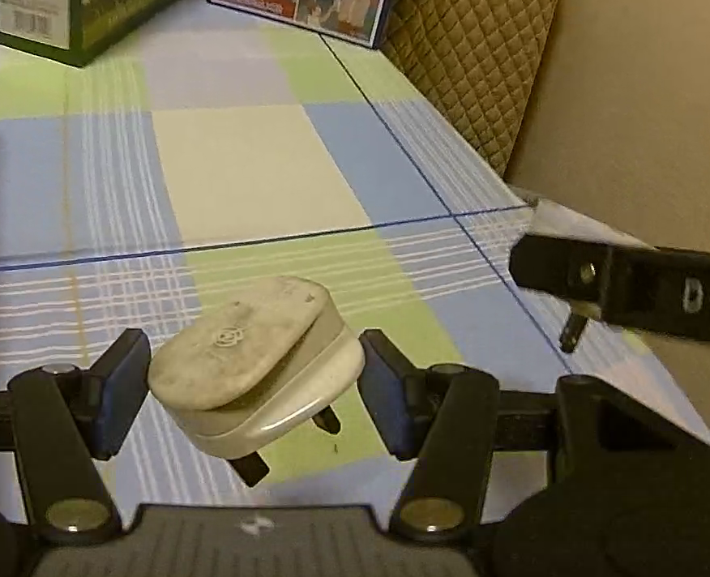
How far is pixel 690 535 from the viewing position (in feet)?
0.191

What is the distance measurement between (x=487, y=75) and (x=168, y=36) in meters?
0.533

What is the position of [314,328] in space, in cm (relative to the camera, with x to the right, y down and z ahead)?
(-0.9, 0.9, 13.9)

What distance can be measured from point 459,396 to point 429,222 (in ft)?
1.271

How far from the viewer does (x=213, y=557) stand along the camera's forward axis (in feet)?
0.190

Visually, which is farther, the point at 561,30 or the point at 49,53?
the point at 561,30

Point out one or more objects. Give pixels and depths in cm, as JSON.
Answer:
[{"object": "quilted beige cover", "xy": [483, 4], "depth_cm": 82.3}, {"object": "worn white plug adapter", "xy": [248, 369], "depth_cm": 12.9}]

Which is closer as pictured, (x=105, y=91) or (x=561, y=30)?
(x=105, y=91)

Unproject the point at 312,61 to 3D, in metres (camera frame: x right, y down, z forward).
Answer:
(-0.042, -0.244, 0.619)

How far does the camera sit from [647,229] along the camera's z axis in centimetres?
91.2

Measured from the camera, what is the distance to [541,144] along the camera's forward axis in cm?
108.1

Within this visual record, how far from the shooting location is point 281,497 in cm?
29.0

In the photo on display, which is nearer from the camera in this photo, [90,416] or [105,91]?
[90,416]

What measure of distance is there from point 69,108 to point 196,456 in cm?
33.6

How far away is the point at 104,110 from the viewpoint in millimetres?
469

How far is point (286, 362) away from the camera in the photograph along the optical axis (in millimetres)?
133

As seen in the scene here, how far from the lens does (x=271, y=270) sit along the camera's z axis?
0.396m

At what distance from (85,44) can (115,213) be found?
221 millimetres
